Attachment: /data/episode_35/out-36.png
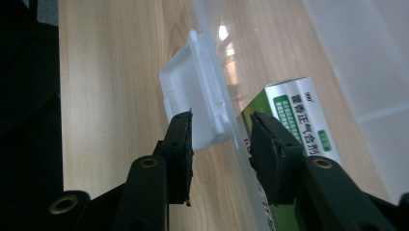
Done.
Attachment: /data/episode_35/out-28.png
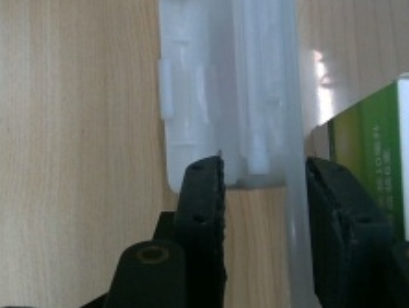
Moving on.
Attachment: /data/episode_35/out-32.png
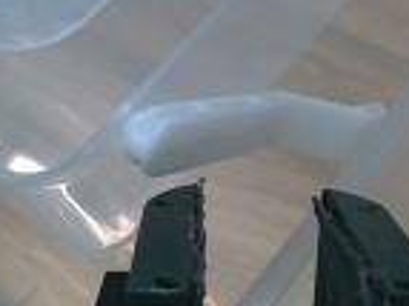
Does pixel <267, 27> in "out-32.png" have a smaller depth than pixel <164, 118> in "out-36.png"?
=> No.
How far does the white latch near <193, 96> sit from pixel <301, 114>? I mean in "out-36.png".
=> 7.3 cm.
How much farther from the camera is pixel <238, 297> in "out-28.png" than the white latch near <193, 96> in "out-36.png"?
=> 2.4 cm.
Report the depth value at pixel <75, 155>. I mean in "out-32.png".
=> 24.8 cm.
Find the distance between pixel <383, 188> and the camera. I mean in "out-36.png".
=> 20.1 cm.
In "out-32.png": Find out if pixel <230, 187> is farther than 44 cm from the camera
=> No.
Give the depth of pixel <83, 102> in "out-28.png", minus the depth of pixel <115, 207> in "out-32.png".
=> -4.4 cm.
